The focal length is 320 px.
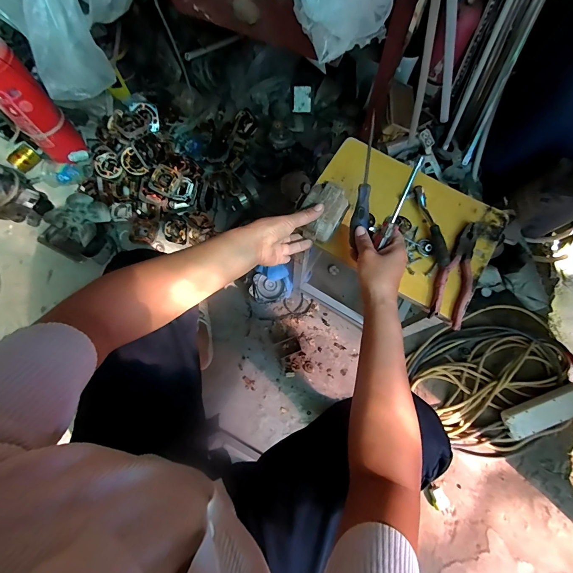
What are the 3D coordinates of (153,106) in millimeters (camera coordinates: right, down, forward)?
(-431, -582, 1029)

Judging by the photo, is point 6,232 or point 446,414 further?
point 6,232

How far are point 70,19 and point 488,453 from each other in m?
1.33

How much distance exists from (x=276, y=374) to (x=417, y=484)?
584 millimetres

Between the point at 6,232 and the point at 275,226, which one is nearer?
the point at 275,226

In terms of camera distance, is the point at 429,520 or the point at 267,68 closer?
the point at 429,520

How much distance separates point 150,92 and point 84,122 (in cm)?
29.7

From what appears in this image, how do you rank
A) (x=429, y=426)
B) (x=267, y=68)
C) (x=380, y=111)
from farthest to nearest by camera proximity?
(x=267, y=68) → (x=380, y=111) → (x=429, y=426)

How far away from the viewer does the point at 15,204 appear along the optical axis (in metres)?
0.96

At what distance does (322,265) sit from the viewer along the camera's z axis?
1.01 metres

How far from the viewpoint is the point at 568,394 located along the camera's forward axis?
2.689ft

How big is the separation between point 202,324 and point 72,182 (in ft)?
2.29

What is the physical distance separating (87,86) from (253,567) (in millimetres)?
847

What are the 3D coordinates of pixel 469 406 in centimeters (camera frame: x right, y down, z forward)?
(49.8, 32.6, 86.1)

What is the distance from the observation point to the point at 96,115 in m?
1.14

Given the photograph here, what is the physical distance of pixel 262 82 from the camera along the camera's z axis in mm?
1102

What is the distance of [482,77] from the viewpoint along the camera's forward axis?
91.8cm

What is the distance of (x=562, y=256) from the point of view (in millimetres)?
1010

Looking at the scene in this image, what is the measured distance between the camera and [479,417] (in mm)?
857

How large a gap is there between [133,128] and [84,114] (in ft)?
1.15

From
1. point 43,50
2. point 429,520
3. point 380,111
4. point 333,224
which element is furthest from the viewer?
point 380,111

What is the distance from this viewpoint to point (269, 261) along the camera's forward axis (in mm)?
462

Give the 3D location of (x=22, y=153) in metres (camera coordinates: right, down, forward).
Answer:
(-0.874, -0.440, 1.057)
